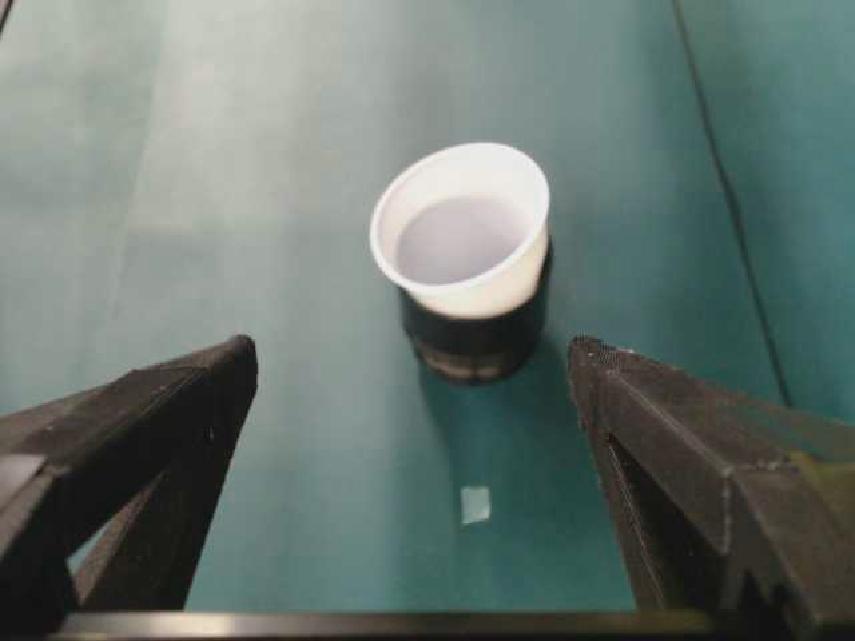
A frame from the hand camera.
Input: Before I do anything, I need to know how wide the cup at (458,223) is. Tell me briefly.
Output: To fit around the cup at (458,223), the fingers should spread 7.4 cm.
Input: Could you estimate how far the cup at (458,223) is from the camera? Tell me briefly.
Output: Measured from the camera, the cup at (458,223) is 39.5 cm away.
